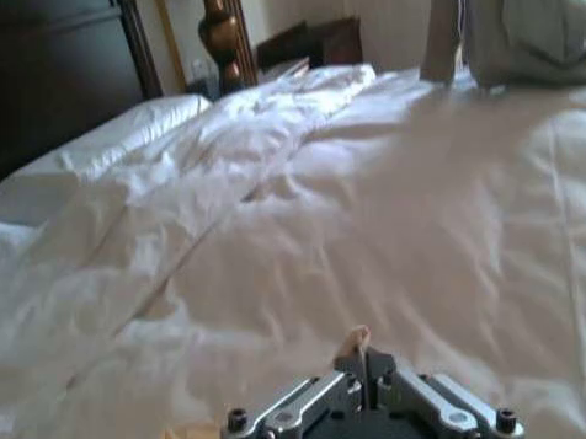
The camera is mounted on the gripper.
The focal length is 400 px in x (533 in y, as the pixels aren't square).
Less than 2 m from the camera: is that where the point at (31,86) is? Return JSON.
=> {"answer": true}
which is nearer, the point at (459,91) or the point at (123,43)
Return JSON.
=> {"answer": "point at (459,91)"}
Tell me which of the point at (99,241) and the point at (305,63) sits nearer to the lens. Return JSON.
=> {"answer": "point at (99,241)"}
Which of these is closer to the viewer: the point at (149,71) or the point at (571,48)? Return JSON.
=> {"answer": "point at (571,48)"}
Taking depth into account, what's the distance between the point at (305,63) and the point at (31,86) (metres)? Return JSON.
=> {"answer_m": 1.30}
